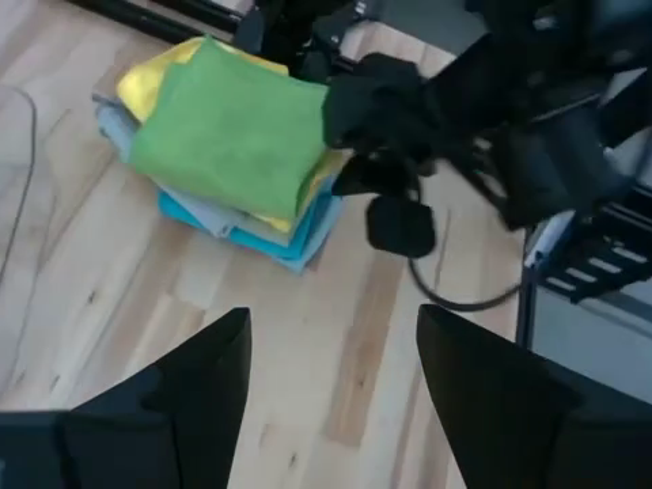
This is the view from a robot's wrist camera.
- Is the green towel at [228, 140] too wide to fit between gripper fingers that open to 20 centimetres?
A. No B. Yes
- A
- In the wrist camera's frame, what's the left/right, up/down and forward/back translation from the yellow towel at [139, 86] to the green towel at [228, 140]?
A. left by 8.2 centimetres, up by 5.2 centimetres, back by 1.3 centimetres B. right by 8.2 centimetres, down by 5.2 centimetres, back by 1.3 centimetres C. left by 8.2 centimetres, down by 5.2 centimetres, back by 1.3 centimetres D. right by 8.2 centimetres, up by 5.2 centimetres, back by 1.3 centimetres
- B
